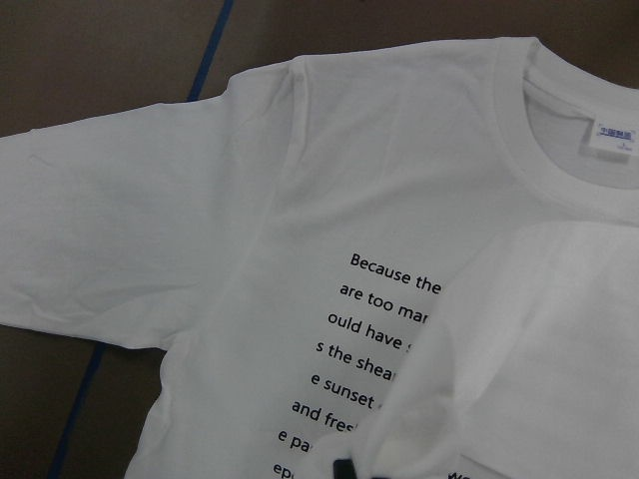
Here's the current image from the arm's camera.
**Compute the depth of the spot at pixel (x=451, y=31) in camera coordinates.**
35.9 cm.

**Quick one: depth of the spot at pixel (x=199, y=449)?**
34.5 cm.

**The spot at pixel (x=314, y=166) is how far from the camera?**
36.5 cm.

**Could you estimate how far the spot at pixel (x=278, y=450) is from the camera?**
33.0 cm.

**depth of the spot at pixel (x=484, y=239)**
32.5 cm.

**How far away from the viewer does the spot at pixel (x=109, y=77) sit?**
43.0 cm.

